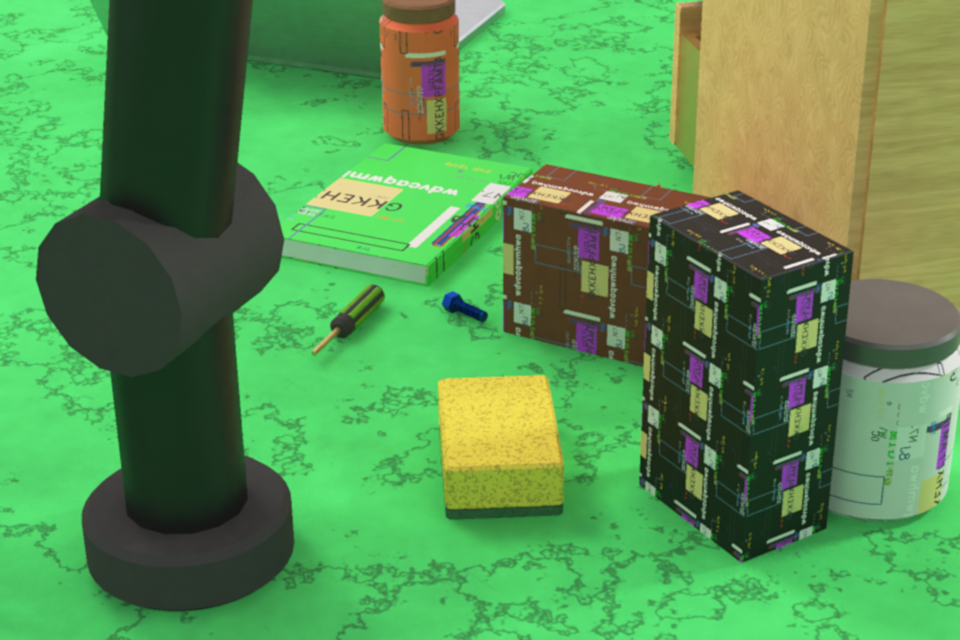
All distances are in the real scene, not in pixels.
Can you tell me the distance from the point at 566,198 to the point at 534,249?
1.55 inches

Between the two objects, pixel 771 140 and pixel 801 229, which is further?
pixel 771 140

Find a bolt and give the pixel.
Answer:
[459, 305]

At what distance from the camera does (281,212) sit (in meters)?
1.389

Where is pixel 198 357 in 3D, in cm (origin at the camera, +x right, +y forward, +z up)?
(-14.0, 90.3, -1.9)

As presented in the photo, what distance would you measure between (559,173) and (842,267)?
311 millimetres

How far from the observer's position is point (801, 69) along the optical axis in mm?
1114

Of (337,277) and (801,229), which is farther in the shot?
(337,277)

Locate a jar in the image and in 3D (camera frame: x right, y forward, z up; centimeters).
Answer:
[420,70], at (-4.8, 147.1, 20.3)

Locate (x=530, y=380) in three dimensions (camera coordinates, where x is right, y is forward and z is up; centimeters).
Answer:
(3.0, 108.7, -3.6)

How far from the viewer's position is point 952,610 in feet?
3.086

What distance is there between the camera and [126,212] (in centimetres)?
85.6

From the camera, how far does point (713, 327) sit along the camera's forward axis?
944 millimetres

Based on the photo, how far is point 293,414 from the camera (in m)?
1.121

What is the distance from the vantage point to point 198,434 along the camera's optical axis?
0.922 meters

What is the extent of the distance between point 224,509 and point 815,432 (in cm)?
31.6

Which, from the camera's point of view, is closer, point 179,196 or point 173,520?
point 179,196

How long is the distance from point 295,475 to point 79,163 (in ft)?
1.706

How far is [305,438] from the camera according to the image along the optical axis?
1.096 m
